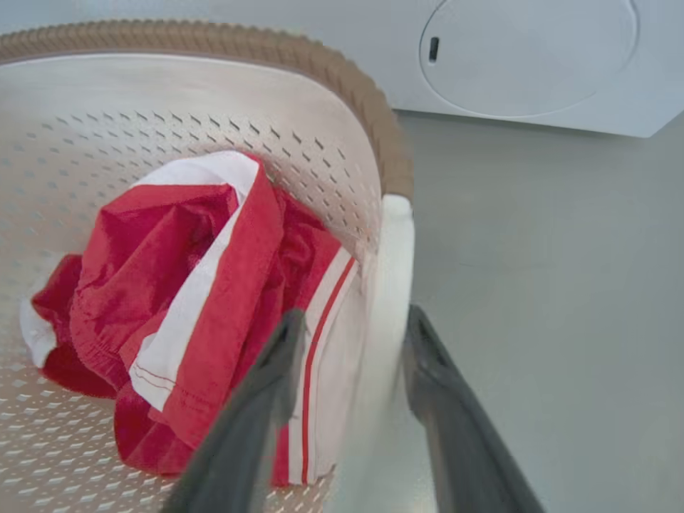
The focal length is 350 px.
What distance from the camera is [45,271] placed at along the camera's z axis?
26.0cm

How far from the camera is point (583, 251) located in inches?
9.56

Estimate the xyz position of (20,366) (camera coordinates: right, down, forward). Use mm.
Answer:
(-228, 78, 243)

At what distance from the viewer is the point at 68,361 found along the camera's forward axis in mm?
230

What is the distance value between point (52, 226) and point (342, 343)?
0.760 feet

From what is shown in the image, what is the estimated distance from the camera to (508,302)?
0.818 ft

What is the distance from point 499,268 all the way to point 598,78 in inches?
5.08

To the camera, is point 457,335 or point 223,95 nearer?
point 223,95

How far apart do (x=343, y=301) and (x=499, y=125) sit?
0.181 metres

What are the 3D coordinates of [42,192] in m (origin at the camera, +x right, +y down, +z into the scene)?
(-0.210, -0.045, 0.242)

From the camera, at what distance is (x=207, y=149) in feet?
0.686

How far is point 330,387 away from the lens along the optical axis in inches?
8.62

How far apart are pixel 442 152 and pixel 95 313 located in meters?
0.260

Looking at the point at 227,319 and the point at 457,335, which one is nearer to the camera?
the point at 227,319

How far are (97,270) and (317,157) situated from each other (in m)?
0.145

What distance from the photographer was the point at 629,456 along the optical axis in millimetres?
218

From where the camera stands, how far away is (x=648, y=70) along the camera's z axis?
0.159m

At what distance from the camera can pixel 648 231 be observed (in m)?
0.234

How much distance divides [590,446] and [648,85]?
0.218 meters

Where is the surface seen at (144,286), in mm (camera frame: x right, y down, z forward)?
(-117, 18, 209)
